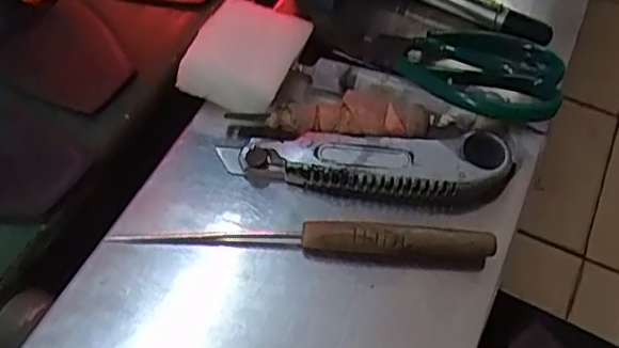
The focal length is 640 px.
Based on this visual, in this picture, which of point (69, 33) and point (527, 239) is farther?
point (527, 239)

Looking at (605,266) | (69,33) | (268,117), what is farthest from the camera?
(605,266)

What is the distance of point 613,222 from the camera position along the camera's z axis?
1.29 m

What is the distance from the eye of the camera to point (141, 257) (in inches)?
13.43

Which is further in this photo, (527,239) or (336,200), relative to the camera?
(527,239)

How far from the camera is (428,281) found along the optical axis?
350 mm

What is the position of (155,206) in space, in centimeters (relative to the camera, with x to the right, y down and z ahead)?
(-8.6, 1.8, 36.1)

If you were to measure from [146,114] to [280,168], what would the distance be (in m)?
0.10

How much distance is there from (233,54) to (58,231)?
0.14 meters

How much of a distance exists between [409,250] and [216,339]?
0.11 meters

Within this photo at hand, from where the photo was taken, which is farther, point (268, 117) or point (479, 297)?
point (268, 117)

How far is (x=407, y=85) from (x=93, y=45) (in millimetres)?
221

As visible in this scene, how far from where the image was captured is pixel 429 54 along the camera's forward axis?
42.4 centimetres

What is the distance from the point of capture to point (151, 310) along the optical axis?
325 millimetres

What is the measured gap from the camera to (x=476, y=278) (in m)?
0.35

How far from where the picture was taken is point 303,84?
404 mm

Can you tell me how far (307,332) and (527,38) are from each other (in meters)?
0.26

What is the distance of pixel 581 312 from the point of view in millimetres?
1234

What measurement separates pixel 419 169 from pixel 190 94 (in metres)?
0.15

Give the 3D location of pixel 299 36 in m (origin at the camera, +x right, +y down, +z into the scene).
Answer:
(-0.006, -0.086, 0.403)

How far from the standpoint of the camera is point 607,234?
128.5 centimetres

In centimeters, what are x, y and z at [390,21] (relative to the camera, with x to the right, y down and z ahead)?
(6.3, -12.0, 50.7)

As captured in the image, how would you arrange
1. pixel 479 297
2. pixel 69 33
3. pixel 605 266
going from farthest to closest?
pixel 605 266 → pixel 69 33 → pixel 479 297
